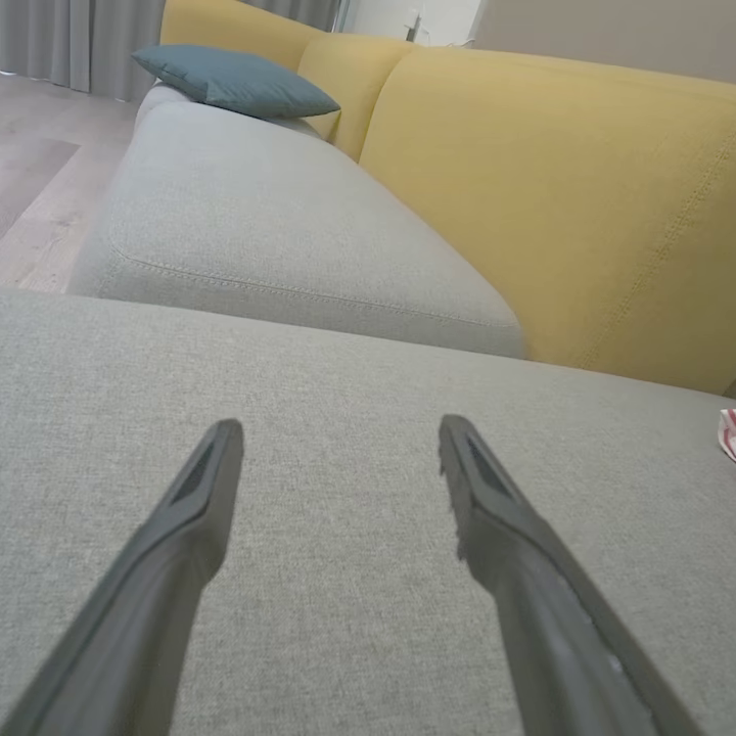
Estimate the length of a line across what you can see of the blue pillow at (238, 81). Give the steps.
Real size ≈ 66.3 cm
Endpoints: (134, 53), (338, 109)
Apparent size = sqrt((338 - 134)^2 + (109 - 53)^2) = 212 px
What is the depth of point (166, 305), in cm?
49.7
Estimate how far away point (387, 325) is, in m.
0.580
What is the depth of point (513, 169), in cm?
80.7
